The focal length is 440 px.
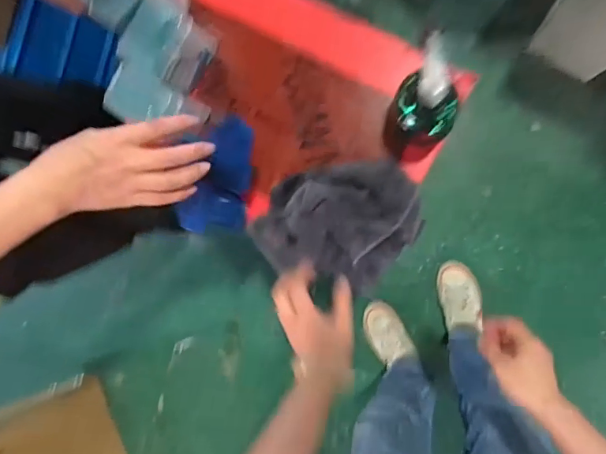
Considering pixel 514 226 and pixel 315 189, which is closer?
pixel 315 189

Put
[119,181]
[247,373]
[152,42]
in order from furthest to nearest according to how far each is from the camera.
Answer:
[247,373]
[152,42]
[119,181]

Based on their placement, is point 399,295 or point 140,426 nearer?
point 399,295

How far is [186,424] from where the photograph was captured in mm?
1283

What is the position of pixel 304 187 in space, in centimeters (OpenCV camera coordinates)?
(0.4, -5.0, 56.2)

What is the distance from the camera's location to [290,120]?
0.589 meters

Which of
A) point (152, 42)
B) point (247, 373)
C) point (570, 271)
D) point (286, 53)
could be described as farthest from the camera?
point (247, 373)

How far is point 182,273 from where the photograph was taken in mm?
1227

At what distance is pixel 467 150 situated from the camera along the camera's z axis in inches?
40.42

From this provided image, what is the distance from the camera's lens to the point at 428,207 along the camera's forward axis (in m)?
1.053

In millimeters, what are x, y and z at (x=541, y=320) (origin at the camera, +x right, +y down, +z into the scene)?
(590, 231, 1049)

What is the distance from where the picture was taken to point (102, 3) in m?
0.524

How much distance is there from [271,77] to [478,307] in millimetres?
729

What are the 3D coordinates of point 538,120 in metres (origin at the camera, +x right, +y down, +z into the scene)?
(0.566, -0.257, 1.018)

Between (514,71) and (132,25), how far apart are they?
0.862 m

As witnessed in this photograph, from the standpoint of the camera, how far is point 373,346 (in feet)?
3.589

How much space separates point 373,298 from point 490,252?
0.312 m

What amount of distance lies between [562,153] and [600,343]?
0.464 metres

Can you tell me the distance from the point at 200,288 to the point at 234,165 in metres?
0.801

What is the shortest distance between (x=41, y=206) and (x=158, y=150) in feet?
0.339

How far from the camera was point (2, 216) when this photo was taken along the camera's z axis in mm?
370

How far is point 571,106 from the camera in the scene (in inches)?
38.45
